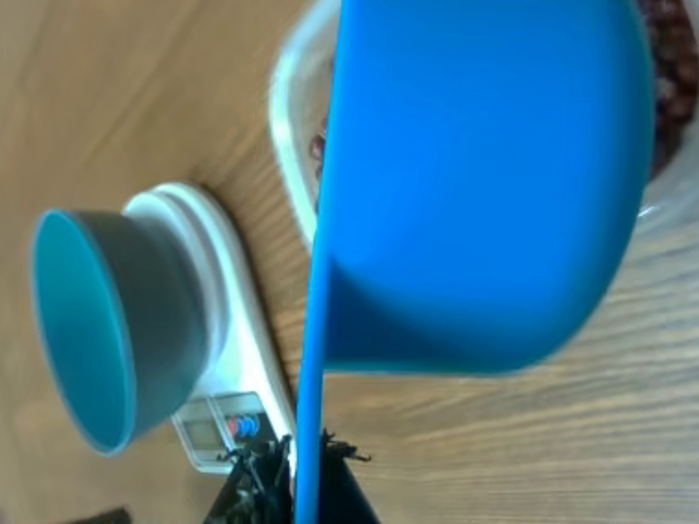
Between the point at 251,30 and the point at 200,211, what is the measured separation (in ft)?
0.399

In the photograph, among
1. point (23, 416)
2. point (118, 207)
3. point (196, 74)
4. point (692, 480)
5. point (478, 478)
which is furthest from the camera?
point (23, 416)

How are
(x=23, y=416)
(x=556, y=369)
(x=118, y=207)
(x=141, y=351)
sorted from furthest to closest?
(x=23, y=416) > (x=118, y=207) > (x=141, y=351) > (x=556, y=369)

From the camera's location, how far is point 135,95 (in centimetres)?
48.6

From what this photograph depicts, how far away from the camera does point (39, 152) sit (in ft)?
2.272

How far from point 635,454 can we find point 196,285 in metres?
0.261

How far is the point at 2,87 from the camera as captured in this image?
2.412ft

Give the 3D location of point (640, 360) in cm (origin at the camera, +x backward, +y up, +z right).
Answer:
(-23.4, -3.7, 11.0)

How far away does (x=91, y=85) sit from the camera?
549mm

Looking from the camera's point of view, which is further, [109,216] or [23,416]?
[23,416]

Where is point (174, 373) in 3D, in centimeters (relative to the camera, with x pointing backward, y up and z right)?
(-36.5, -6.9, -10.9)

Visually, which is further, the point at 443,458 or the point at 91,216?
the point at 91,216

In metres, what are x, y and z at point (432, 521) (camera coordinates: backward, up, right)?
(-0.326, -0.139, 0.044)

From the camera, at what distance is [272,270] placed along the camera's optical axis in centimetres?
39.2

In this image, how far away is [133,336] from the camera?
1.087 ft

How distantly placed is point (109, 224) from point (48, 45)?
36.7cm

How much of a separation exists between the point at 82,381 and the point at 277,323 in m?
0.172

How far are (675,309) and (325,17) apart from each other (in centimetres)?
16.5

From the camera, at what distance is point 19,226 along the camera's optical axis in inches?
31.53

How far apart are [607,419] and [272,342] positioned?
22.1cm

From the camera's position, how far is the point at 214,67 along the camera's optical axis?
0.398m

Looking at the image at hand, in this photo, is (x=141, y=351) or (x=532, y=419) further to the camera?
(x=141, y=351)

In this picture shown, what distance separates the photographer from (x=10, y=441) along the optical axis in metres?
1.028
